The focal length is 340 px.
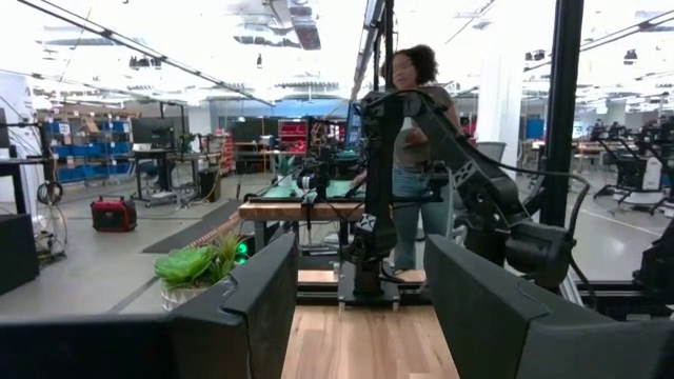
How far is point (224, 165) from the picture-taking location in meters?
5.540

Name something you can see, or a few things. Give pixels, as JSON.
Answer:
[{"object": "person", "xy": [409, 153]}]

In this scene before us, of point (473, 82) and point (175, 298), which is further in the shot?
point (473, 82)

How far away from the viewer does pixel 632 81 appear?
4675 mm

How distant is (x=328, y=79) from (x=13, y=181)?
4048 millimetres

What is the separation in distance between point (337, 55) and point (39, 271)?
14.800 feet

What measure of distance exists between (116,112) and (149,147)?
780 millimetres

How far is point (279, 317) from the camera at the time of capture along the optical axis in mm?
80

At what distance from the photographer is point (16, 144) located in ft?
11.633

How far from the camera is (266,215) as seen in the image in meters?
1.902

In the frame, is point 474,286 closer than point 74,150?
Yes

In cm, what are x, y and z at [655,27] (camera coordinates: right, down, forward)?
(412.3, -213.3, 441.2)

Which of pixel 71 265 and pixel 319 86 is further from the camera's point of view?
pixel 319 86

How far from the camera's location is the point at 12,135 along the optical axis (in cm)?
350.9

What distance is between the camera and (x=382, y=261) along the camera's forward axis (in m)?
0.734

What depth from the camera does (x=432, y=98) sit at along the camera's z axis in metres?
0.592

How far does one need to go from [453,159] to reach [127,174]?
6.064 metres

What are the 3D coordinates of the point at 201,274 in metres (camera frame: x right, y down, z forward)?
(-0.211, 0.127, 0.519)
